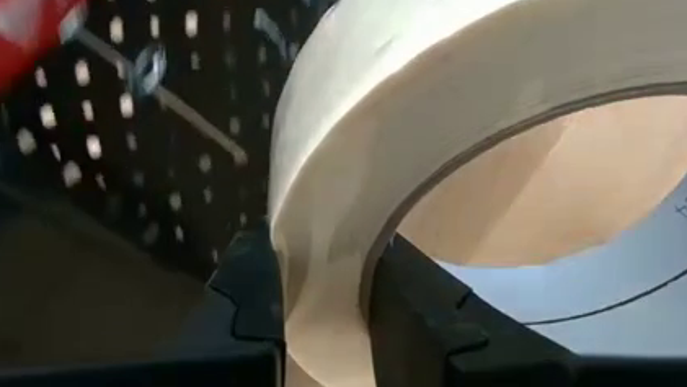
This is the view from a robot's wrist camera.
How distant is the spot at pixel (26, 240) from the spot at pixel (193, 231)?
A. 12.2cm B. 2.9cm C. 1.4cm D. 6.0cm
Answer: A.
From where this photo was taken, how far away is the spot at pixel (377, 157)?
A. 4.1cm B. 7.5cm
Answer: B.
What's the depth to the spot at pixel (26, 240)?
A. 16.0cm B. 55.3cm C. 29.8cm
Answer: A.
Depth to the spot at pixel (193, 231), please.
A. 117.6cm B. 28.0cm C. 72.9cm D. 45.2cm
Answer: B.
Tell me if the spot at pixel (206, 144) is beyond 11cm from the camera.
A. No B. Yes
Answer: B.
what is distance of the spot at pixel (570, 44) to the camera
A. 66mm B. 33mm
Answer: A.
